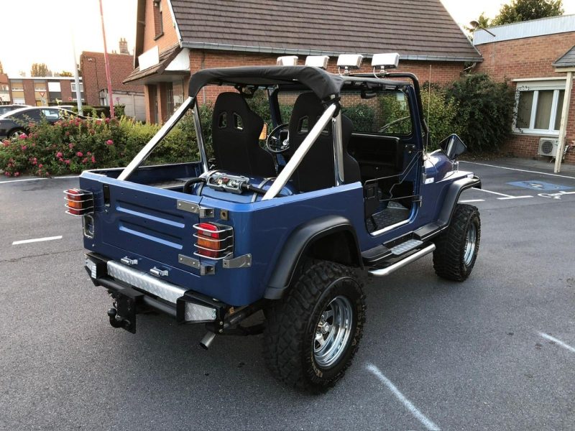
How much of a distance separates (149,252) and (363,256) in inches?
58.9

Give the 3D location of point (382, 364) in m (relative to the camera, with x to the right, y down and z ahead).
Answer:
(0.67, 1.05, 3.23)

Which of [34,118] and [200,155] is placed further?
[34,118]

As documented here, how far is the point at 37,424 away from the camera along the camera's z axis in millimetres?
2559

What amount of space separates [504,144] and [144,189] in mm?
15295

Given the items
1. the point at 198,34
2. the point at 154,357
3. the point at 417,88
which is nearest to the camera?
the point at 154,357

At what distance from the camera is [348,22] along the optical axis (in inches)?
611

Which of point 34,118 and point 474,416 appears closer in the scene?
point 474,416

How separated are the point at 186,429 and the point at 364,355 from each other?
1385 millimetres

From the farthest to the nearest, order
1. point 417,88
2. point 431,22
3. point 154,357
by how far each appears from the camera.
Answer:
point 431,22 > point 417,88 > point 154,357

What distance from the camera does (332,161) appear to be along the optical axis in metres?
3.20

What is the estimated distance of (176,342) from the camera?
349 cm

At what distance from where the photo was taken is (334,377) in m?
2.92

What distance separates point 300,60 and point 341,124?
11755 millimetres

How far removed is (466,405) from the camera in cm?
278

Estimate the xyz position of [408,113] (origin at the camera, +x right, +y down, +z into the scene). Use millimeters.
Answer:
(1080, -913, 4074)

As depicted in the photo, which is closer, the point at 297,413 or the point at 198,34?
the point at 297,413

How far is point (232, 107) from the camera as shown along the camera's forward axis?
349cm

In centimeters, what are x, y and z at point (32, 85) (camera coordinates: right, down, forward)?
(-3718, -1904, 6669)

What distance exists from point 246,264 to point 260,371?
1.08 metres

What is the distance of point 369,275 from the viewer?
136 inches

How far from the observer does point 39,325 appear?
3.69 meters

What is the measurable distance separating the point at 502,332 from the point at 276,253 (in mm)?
2256
